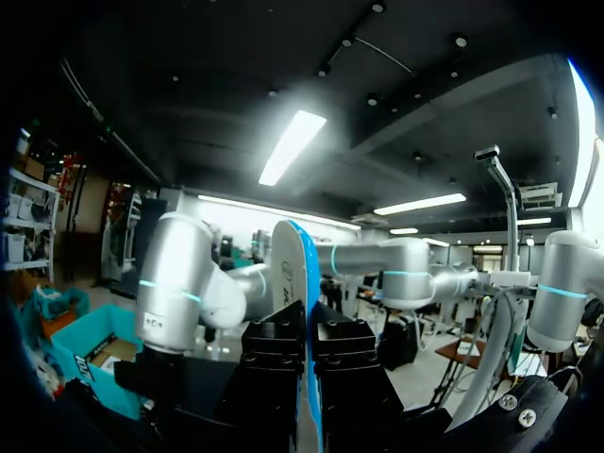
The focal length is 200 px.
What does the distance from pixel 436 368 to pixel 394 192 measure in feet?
13.779

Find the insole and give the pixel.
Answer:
[290,269]

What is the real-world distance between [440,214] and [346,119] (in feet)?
15.281

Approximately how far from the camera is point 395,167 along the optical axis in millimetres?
3347

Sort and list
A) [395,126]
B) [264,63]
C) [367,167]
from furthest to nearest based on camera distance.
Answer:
[367,167]
[395,126]
[264,63]

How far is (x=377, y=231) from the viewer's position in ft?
21.780

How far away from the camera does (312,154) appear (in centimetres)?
353.4

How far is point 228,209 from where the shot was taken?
18.259ft

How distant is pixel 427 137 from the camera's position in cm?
254.3

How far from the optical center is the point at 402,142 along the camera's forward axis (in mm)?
2917

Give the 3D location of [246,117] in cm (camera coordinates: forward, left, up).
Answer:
(232.9, 82.5, 158.1)

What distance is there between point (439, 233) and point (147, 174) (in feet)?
30.426

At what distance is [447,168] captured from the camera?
3.287 m

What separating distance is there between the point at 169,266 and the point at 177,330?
0.257 ft

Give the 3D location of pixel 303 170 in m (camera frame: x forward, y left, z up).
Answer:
(4.317, 0.078, 1.390)

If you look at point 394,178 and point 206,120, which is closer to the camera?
point 206,120

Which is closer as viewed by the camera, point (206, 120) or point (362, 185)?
point (206, 120)

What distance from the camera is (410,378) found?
1.463 m
